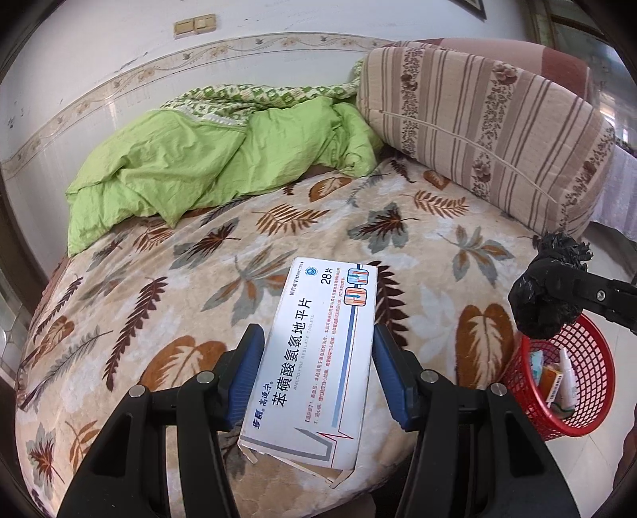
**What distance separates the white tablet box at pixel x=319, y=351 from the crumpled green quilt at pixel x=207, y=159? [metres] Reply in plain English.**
Best guess: 0.639 m.

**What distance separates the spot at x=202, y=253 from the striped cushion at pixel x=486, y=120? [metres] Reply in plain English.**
Best guess: 0.677 m.

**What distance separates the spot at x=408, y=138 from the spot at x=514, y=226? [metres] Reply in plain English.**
Best guess: 0.399 m.

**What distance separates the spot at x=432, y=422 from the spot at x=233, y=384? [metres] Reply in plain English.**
Best guess: 0.066 m.

